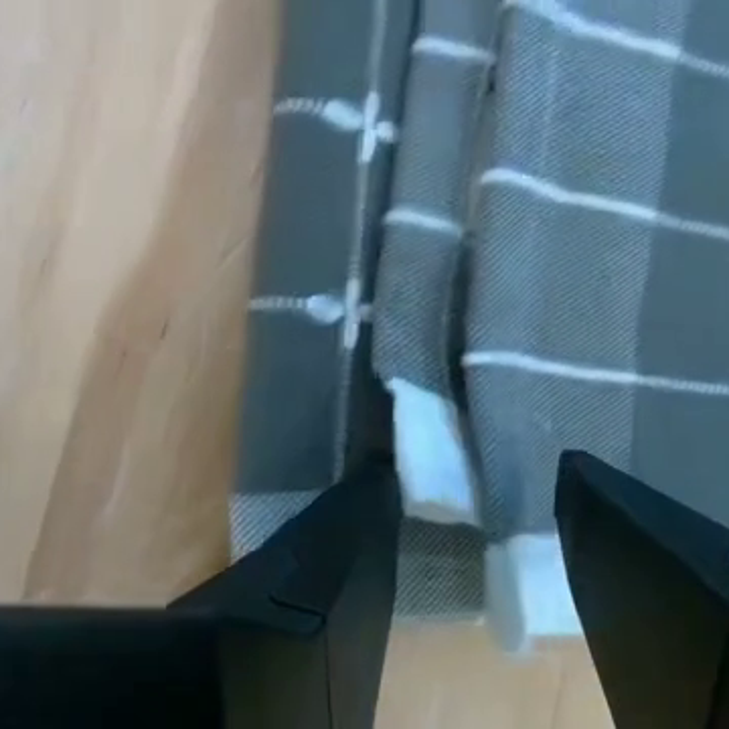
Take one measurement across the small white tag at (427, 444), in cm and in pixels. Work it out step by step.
Actual span ≈ 2.4 cm
Opposite edges: (416, 385), (443, 522)
Apparent span = √((443 − 416)² + (522 − 385)²) = 140 px
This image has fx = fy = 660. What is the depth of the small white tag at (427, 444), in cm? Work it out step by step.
Distance = focal length × actual span / apparent span = 660 × 2.4 / 140 = 11.3 cm
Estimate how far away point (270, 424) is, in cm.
10.8
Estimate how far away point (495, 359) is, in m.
0.114
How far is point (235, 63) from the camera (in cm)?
11.1
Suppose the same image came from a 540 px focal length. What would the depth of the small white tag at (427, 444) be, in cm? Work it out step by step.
Distance = focal length × actual span / apparent span = 540 × 2.4 / 140 = 9.3 cm
